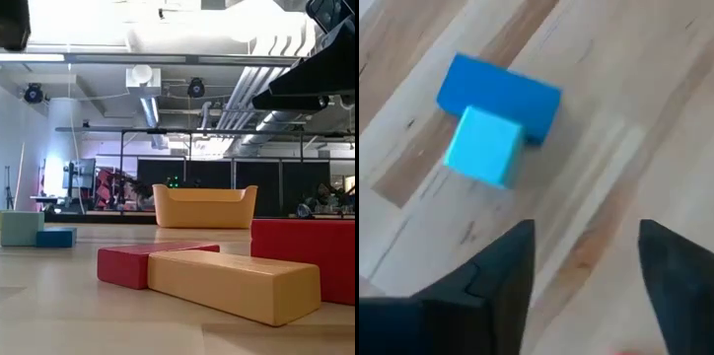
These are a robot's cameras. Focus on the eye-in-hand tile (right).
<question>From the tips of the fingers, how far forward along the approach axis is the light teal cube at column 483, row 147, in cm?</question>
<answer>Roughly 4.7 centimetres</answer>
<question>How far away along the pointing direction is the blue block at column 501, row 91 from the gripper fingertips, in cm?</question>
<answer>Roughly 7.7 centimetres</answer>
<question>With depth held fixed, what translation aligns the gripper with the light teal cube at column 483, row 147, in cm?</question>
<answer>Left 4.6 centimetres; up 1.9 centimetres</answer>
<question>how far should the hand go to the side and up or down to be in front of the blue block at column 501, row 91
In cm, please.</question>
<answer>Left 4.2 centimetres; up 4.2 centimetres</answer>
